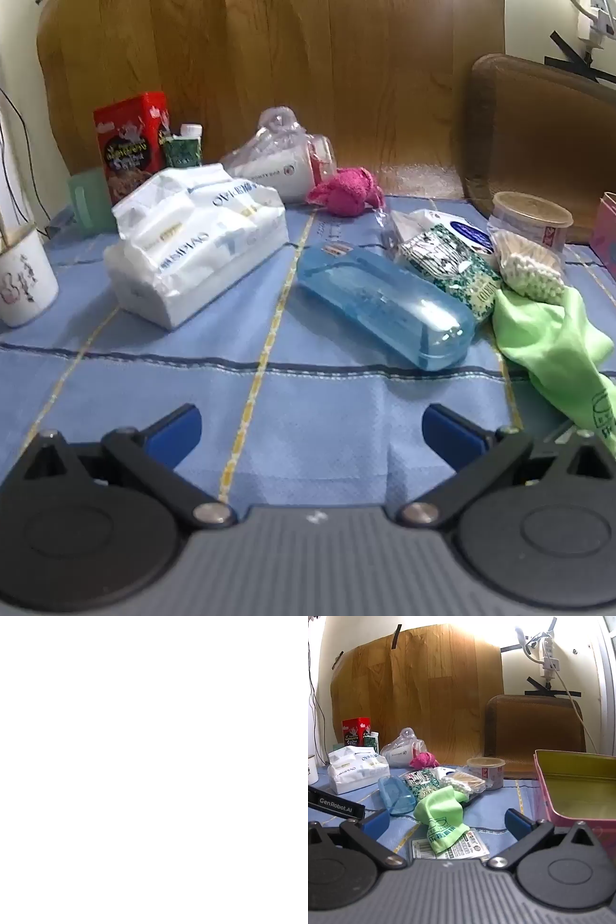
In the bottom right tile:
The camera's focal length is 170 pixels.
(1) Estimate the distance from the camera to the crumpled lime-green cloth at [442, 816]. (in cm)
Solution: 22.1 cm
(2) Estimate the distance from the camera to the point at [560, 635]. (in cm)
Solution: 45.9 cm
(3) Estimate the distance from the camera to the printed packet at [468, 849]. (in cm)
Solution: 20.0 cm
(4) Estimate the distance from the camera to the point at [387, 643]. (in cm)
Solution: 54.4 cm
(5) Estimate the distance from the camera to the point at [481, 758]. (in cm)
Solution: 42.4 cm
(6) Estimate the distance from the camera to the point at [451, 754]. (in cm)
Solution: 65.0 cm
